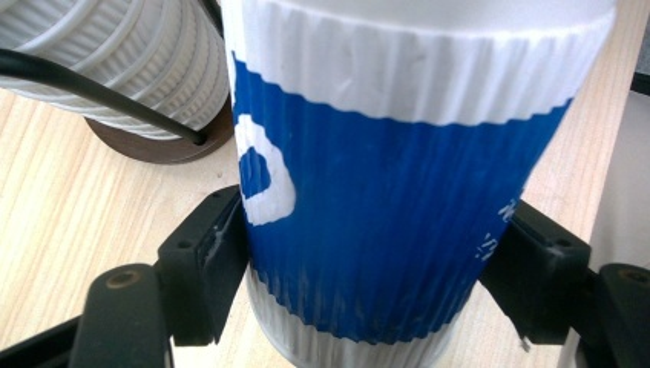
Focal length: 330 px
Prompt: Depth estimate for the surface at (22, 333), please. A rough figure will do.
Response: About 8 in.

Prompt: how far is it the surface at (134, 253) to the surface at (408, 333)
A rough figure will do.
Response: About 7 in.

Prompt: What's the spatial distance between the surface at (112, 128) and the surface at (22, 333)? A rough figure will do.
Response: About 5 in.

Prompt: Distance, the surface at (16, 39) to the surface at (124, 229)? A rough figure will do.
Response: About 6 in.

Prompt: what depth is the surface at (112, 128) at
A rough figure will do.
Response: About 8 in.

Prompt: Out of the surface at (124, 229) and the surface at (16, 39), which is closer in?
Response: The surface at (16, 39).

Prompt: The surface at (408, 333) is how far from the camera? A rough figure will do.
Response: About 3 in.

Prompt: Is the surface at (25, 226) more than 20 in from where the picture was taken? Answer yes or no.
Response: No.

